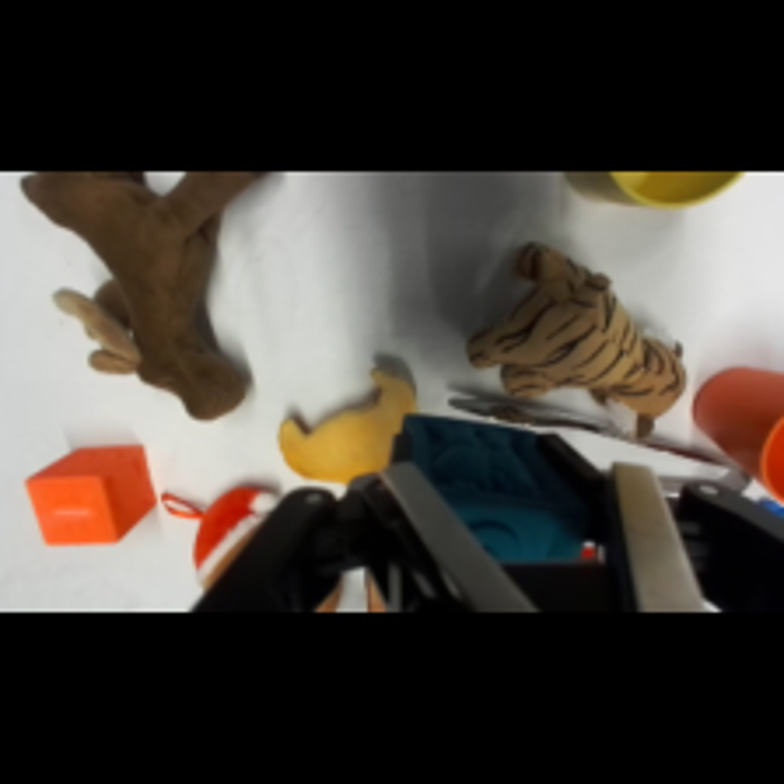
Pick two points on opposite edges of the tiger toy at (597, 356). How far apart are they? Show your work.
True span ~ 11.8 cm
Opposite edges: (512, 311), (676, 399)
Span in the image = sqrt((676 - 512)**2 + (399 - 311)**2) = 186 px
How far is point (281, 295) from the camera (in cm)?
30.6
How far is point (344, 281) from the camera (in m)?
0.30
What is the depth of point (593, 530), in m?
0.12
